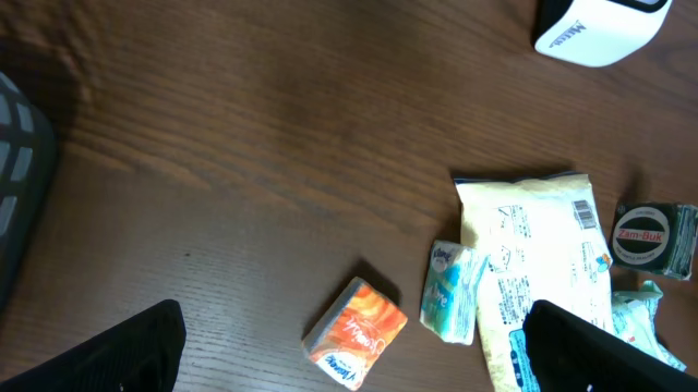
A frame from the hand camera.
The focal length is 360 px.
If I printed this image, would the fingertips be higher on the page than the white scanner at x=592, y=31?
No.
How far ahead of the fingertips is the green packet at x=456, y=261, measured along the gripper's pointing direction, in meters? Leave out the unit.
0.151
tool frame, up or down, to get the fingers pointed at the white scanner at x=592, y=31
up
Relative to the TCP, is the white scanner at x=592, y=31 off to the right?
Yes.
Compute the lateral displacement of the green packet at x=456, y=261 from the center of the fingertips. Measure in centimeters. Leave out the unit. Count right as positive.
8.1
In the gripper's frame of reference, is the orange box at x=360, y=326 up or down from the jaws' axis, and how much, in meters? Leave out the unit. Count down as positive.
0.139
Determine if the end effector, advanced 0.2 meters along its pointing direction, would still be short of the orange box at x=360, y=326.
No.
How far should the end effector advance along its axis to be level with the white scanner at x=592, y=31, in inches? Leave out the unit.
10.3
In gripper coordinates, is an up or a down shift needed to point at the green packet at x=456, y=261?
down
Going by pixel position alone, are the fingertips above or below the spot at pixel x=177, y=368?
Above.
